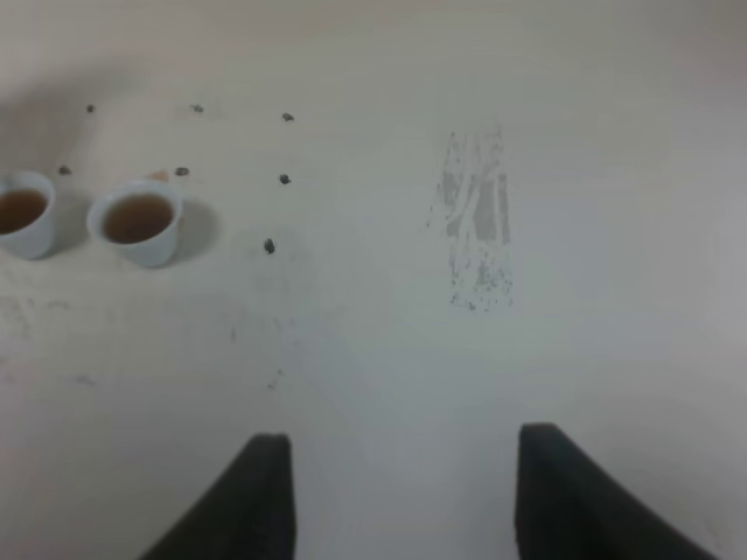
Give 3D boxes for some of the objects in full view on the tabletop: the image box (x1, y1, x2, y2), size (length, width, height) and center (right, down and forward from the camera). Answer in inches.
1. small white cup: [86, 178, 183, 267], [2.3, 1.5, 1.7], [-5.8, -1.0, 18.1] in

